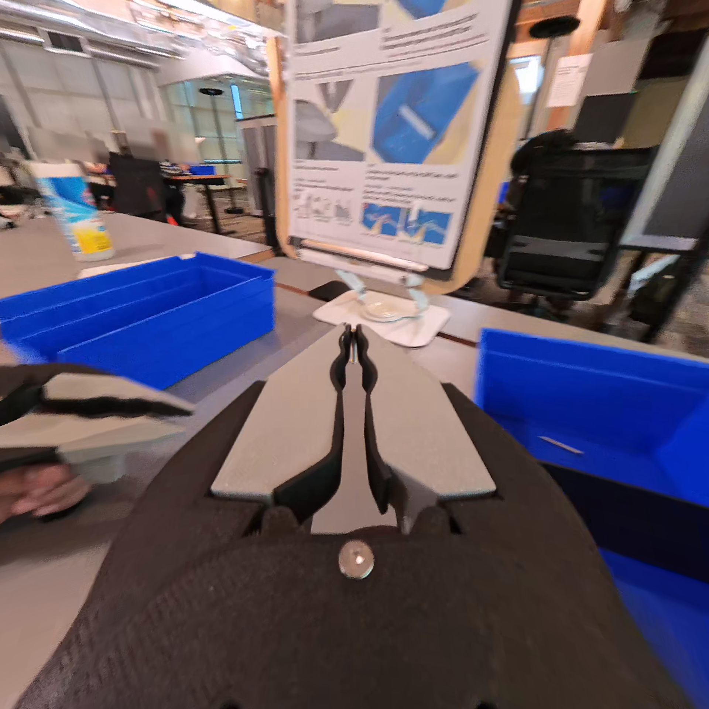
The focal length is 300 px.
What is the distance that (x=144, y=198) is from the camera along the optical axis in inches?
80.41

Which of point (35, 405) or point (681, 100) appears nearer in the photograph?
point (35, 405)

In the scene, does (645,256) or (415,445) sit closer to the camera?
(415,445)

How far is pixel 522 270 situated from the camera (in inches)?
65.72

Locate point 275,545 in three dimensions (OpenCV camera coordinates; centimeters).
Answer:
(-1.4, 3.3, 5.1)

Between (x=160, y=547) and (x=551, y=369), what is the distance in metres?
0.350

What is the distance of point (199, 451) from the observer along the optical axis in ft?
0.238

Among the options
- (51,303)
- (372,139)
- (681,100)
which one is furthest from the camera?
(681,100)

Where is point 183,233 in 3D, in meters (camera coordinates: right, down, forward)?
(-0.598, -0.422, 1.041)

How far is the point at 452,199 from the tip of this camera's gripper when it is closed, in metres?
0.270

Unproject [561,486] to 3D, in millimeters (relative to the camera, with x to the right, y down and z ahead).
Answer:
(145, 93, 209)

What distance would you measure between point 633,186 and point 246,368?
172.6 cm

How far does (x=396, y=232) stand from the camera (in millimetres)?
388

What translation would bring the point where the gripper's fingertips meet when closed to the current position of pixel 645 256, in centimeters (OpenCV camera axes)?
(178.7, -58.5, 167.3)

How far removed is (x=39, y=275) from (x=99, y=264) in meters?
0.117

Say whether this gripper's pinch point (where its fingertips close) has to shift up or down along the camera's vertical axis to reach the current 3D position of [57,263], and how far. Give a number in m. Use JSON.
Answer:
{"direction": "up", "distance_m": 0.219}

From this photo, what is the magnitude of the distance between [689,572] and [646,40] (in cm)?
717.3

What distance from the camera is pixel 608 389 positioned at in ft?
0.981

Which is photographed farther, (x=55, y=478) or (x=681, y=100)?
(x=681, y=100)

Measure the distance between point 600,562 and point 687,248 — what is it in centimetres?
78.8

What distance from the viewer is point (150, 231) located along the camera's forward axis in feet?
3.471

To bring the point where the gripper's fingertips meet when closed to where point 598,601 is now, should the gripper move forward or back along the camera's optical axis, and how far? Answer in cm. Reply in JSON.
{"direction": "back", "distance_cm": 10.5}

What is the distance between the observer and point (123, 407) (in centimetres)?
21.7

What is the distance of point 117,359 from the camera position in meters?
0.320

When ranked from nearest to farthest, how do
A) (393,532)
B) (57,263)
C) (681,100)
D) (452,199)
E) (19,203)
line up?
(393,532) < (452,199) < (681,100) < (57,263) < (19,203)

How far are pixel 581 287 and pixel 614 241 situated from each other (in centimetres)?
25.2

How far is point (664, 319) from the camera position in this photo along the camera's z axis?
0.580 meters
